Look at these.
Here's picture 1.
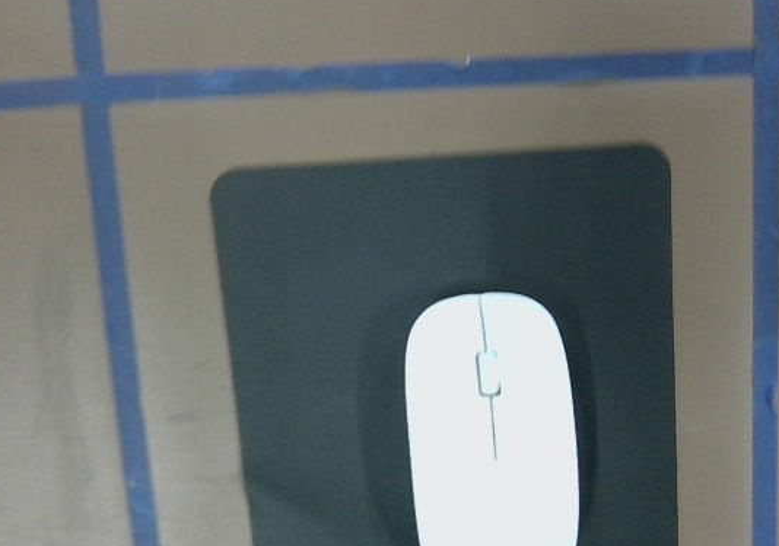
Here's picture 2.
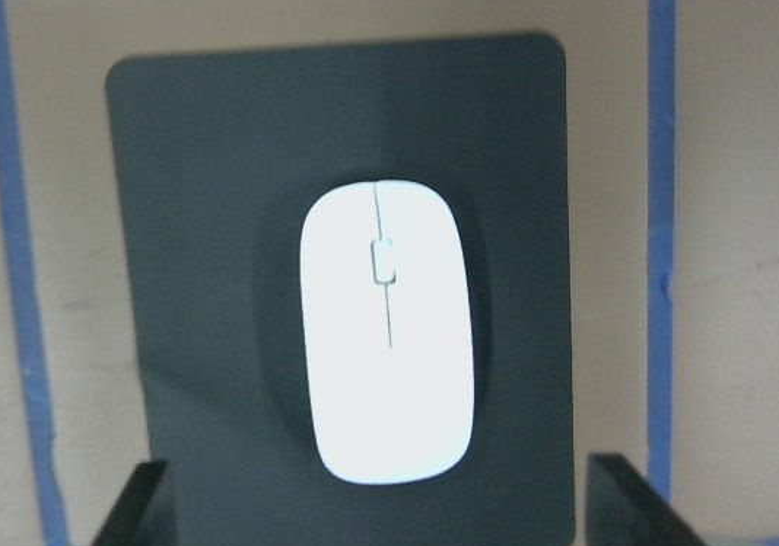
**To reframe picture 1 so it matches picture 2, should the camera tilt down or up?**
down

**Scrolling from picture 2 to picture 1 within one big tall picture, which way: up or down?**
up

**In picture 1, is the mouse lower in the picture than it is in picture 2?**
yes

